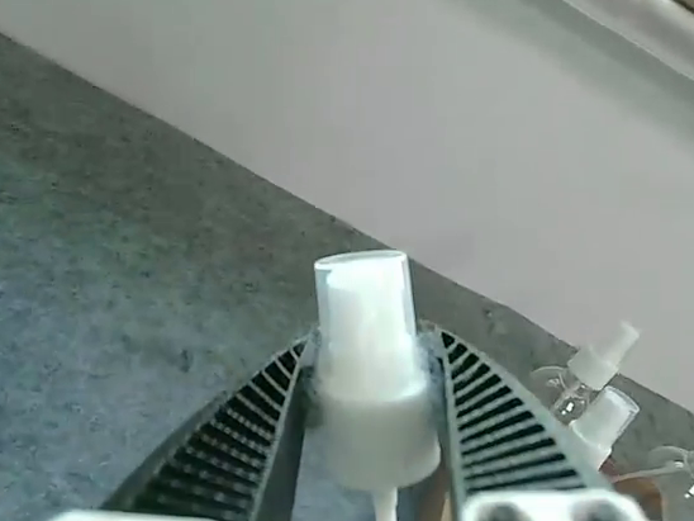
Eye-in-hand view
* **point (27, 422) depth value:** 29.0 cm.
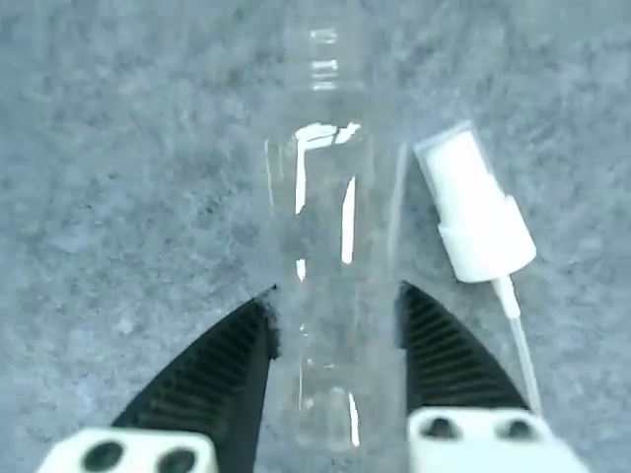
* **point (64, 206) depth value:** 14.3 cm.
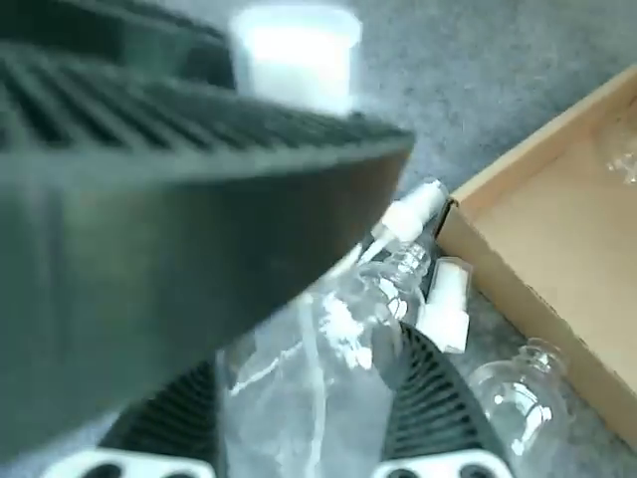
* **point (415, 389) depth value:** 9.6 cm.
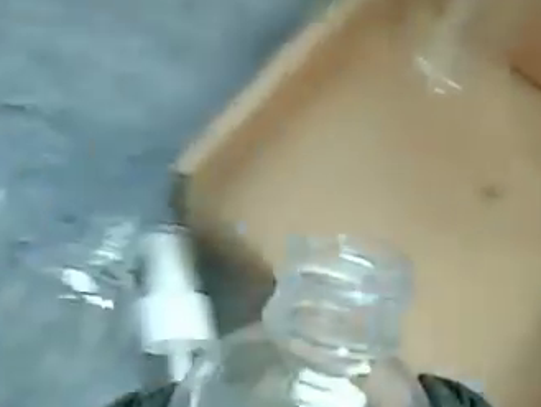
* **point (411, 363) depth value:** 25.9 cm.
